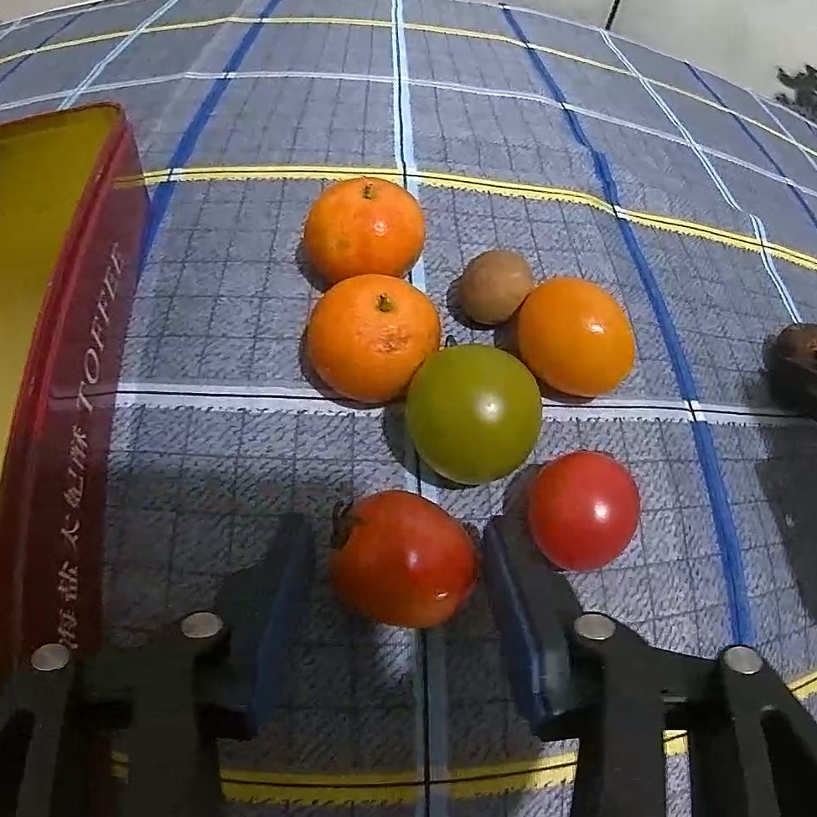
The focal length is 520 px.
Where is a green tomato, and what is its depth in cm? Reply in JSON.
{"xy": [472, 414], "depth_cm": 12.1}
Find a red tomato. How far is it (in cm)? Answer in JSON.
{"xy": [400, 560], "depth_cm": 10.3}
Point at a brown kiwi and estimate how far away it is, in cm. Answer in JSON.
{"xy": [496, 285], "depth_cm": 15.9}
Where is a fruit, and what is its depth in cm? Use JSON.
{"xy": [804, 343], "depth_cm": 16.7}
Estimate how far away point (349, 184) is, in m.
0.159
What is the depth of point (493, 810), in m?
0.098
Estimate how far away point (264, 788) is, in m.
0.096
